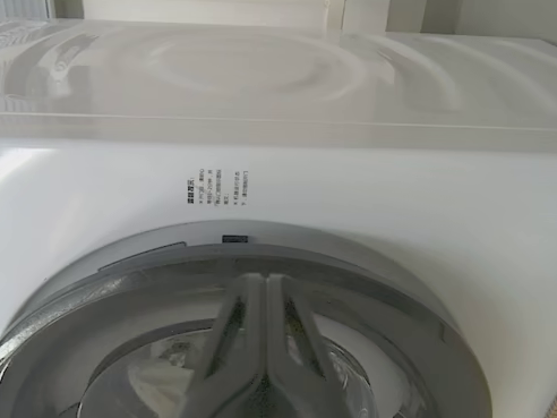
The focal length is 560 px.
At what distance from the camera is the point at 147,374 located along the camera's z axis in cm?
47.7

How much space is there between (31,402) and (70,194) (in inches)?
7.27

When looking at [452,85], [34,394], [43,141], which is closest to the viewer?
[43,141]

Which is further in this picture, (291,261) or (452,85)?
(452,85)

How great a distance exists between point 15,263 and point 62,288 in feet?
0.165

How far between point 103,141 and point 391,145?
0.202 meters

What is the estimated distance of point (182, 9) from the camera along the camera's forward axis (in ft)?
3.564

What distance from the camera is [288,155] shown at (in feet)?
1.282

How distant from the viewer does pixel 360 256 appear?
410 mm

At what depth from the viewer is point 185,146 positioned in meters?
0.382

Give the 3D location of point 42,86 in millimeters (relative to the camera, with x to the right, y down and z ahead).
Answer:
(-198, -103, 457)

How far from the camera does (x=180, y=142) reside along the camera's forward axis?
0.385 meters

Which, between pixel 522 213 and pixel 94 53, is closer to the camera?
pixel 522 213

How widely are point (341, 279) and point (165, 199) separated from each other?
0.138m

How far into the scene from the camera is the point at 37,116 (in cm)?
40.2

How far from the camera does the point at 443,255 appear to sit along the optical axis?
0.442m

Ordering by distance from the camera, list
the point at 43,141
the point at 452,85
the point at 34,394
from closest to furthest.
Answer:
the point at 43,141, the point at 34,394, the point at 452,85

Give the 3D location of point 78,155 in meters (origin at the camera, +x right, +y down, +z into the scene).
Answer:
(-0.138, -0.037, 0.379)

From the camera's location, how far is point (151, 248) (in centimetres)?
40.0

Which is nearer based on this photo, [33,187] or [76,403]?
[33,187]

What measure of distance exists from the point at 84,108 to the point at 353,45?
1.113 ft

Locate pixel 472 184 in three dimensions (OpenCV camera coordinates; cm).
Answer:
(14.2, -1.8, 41.1)

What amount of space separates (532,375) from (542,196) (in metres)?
0.192
